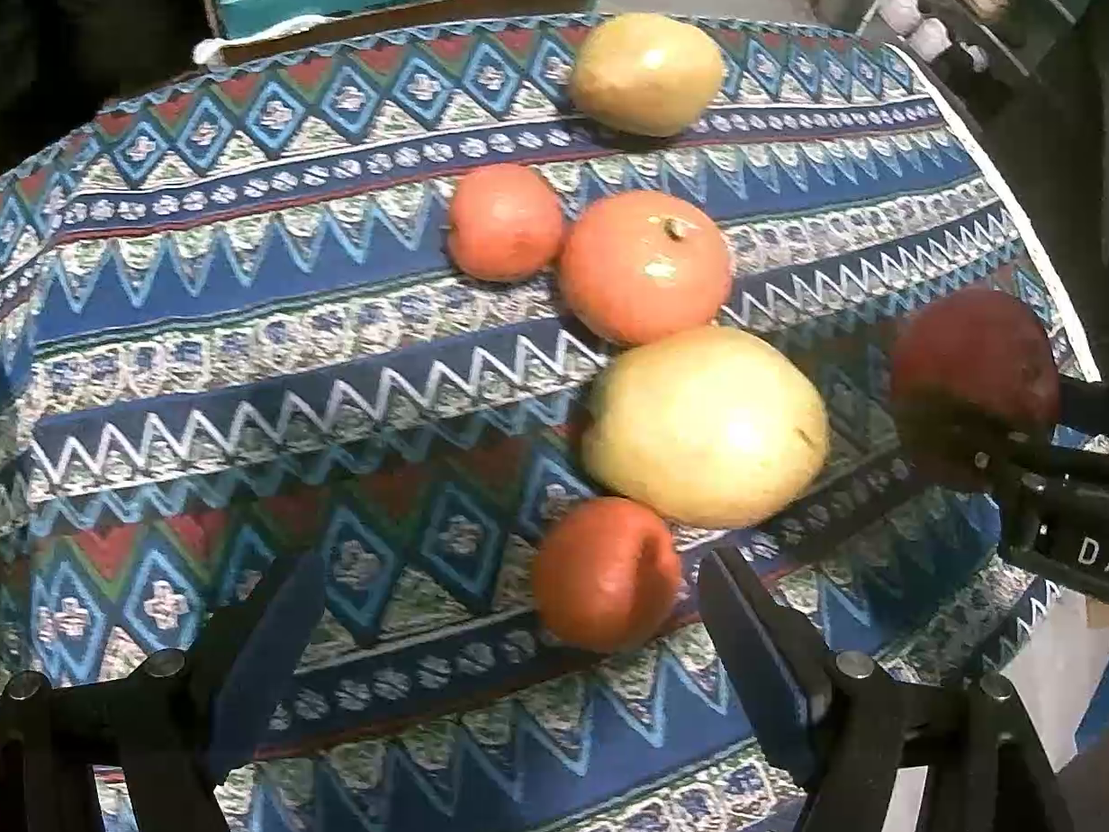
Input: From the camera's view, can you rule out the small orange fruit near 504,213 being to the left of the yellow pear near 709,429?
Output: no
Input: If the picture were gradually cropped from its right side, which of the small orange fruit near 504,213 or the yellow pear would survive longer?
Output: the small orange fruit
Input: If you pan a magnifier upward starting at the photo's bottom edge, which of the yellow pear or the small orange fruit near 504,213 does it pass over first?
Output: the yellow pear
